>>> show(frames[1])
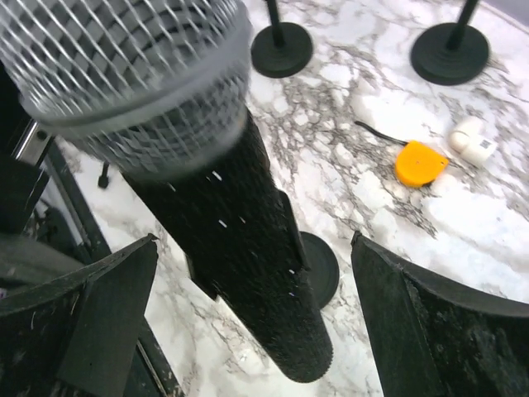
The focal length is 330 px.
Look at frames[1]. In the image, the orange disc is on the right.
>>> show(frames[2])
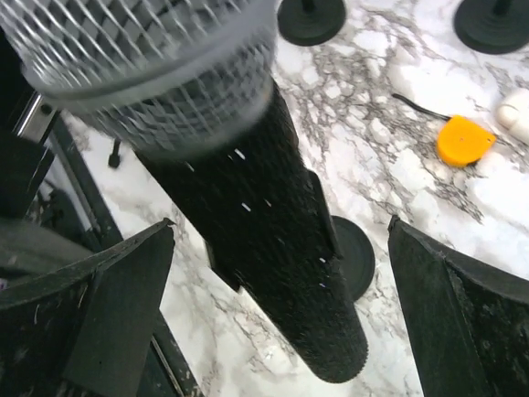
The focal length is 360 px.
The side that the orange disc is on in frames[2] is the right.
